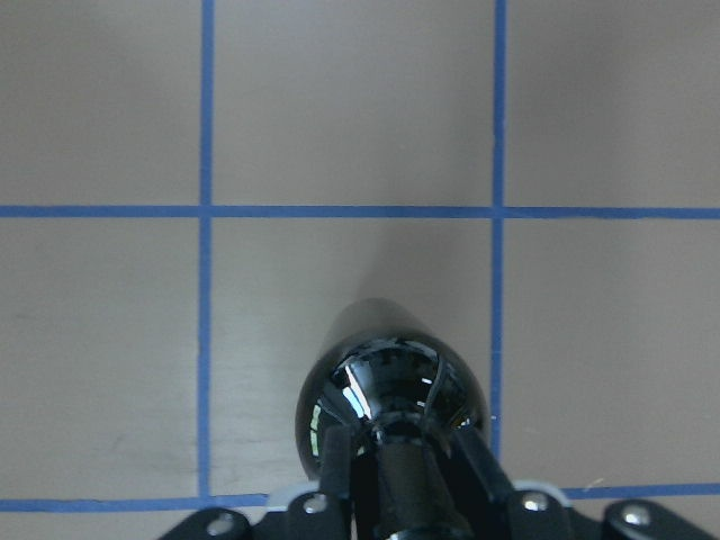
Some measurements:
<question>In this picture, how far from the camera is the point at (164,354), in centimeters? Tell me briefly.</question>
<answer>The point at (164,354) is at a depth of 42.4 cm.</answer>
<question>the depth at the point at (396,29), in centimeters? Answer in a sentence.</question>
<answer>In camera coordinates, the point at (396,29) has a depth of 42.8 cm.</answer>
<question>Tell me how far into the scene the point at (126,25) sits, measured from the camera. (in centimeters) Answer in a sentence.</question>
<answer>The distance between the lens and the point at (126,25) is 41.8 cm.</answer>
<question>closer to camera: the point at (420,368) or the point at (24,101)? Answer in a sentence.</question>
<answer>Between the point at (420,368) and the point at (24,101), the one closer to the camera is the point at (420,368).</answer>
